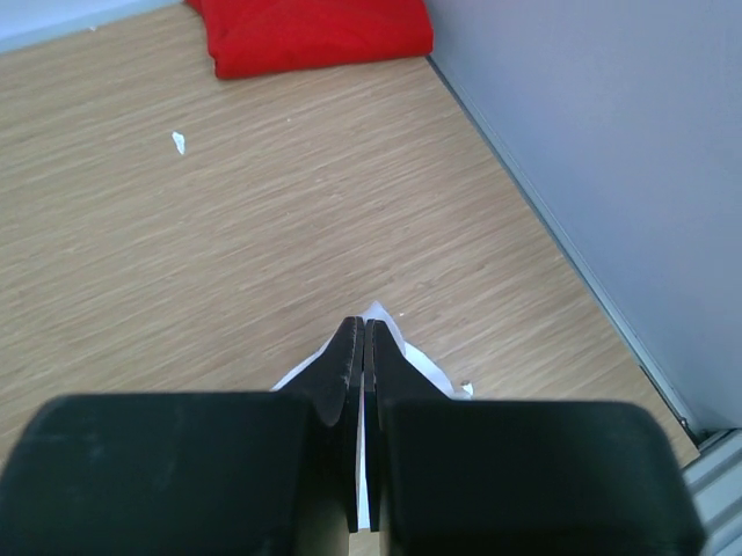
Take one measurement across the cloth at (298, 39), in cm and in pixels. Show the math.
Physical size ≈ 24.5 cm
Opposite edges: (208, 39), (431, 39)
Size in the image = 431 - 208 = 223 px
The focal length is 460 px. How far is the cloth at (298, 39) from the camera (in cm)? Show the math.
Distance = focal length × physical size / size in the image = 460 × 24.5 / 223 = 50.5 cm
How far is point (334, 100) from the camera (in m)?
0.51
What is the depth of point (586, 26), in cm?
36.8
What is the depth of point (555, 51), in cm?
40.7
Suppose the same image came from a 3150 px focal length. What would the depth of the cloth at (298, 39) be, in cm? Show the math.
Distance = focal length × physical size / size in the image = 3150 × 24.5 / 223 = 346.1 cm
